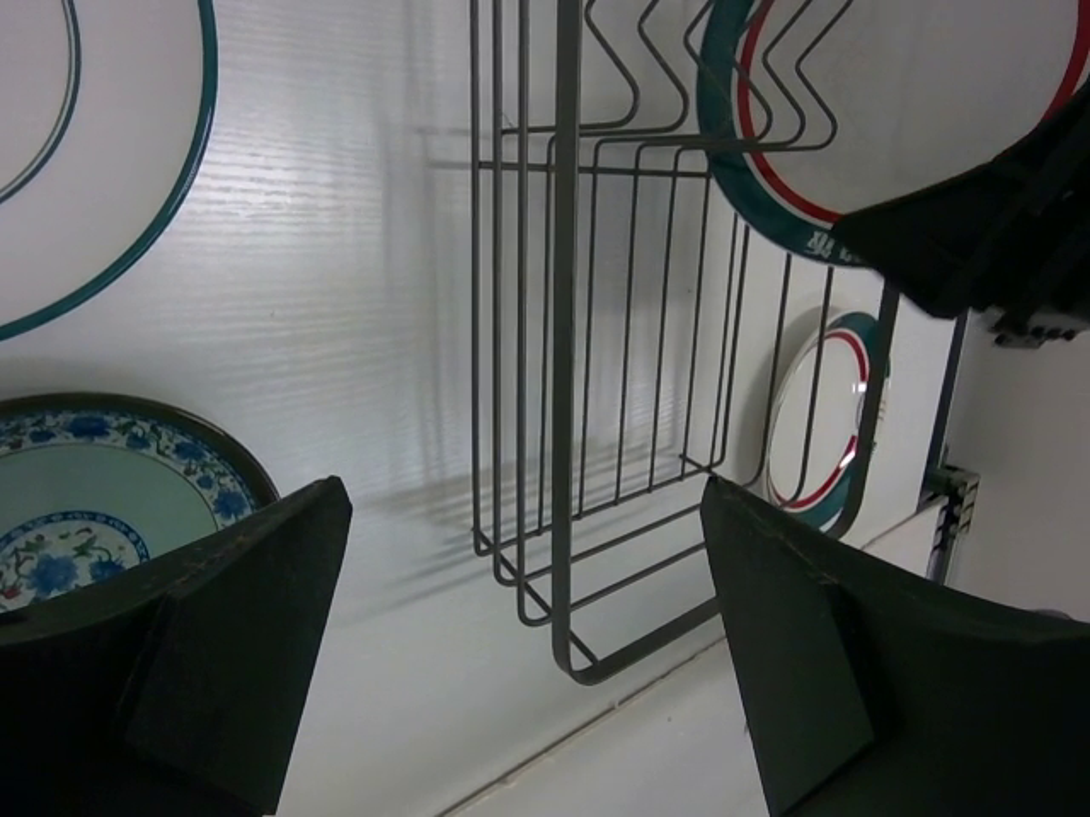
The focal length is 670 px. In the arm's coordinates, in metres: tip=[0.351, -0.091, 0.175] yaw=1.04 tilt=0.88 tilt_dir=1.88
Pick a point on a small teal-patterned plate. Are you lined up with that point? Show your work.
Small teal-patterned plate: pixel (114, 480)
Where the gripper would land if it went straight down: (277, 375)
Offset right in the image ≈ -0.062 m
Offset up in the image ≈ -0.031 m
Image right, in the arm's axes = (cos(yaw), sin(yaw)) = (cos(1.04), sin(1.04)) = (0.506, 0.862)
Image up, in the arm's axes = (-sin(yaw), cos(yaw)) = (-0.862, 0.506)
Move = offset right * image right + offset up * image up = -0.062 * (0.506, 0.862) + (-0.031) * (-0.862, 0.506) = (-0.005, -0.069) m
Target = tip + move = (0.351, -0.091) + (-0.005, -0.069) = (0.346, -0.160) m
Distance to move = sqrt((-0.005)^2 + (-0.069)^2) = 0.069 m
Lined up (within 0.02 m)? 0.069 >= 0.02, so no
